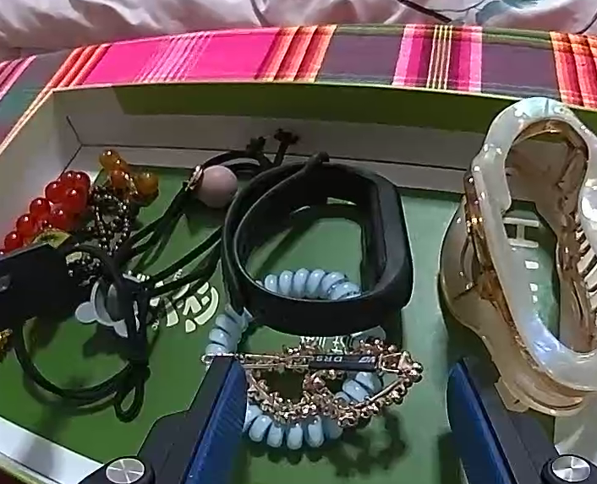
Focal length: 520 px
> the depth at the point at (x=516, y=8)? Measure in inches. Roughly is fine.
14 in
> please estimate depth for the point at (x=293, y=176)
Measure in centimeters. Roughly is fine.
17 cm
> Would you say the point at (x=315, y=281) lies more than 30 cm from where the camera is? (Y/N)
N
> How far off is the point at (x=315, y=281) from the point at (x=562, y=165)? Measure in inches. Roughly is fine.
3 in
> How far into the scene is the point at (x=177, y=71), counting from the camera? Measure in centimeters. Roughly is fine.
26 cm
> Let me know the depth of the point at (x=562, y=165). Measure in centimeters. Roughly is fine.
14 cm
